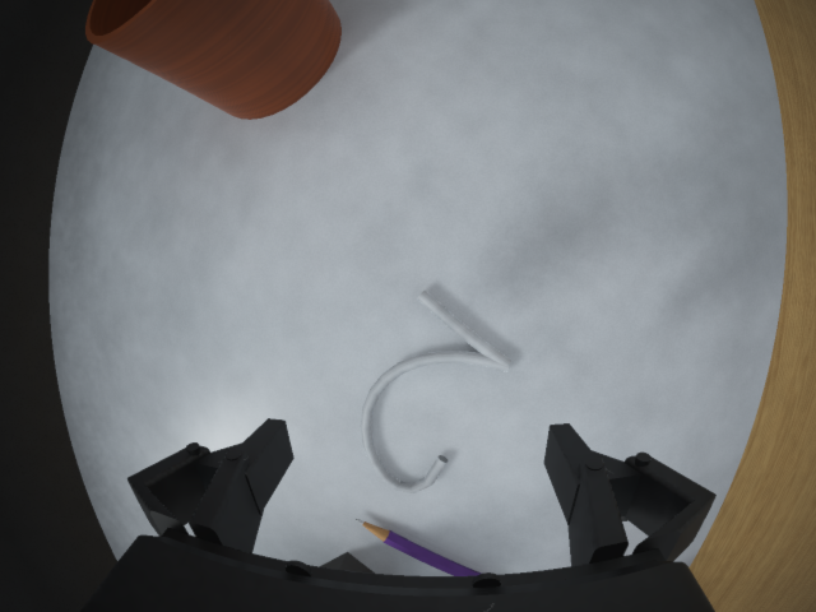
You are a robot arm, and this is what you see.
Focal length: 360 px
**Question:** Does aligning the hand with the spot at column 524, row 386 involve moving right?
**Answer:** yes

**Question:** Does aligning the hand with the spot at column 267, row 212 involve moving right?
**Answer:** no

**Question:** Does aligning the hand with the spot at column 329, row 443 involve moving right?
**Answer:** no

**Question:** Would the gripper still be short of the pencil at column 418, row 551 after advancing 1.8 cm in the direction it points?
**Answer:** yes

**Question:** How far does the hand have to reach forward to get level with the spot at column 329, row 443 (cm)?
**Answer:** 5.3

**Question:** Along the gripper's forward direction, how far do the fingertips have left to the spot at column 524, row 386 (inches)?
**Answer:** 1.9

